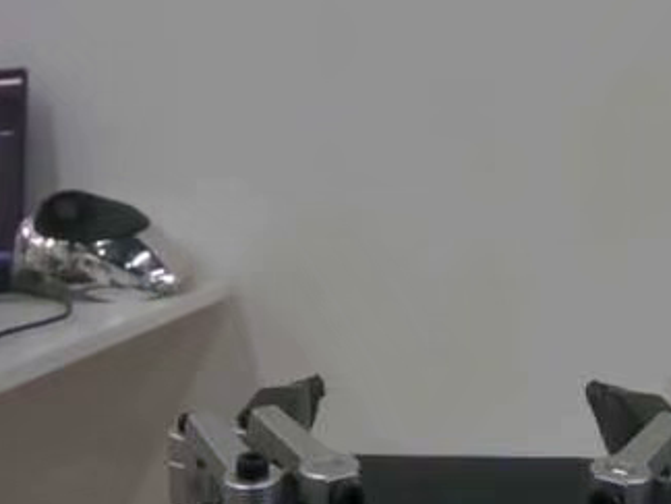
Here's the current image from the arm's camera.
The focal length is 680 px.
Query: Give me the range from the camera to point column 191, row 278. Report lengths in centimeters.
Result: 80.2 cm
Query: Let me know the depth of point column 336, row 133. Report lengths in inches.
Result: 29.3 in
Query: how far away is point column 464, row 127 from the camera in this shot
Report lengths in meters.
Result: 0.693 m
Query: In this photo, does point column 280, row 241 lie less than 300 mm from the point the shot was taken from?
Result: no
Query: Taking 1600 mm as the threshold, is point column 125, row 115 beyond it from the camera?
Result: no
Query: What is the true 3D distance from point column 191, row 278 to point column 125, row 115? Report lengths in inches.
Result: 8.3 in
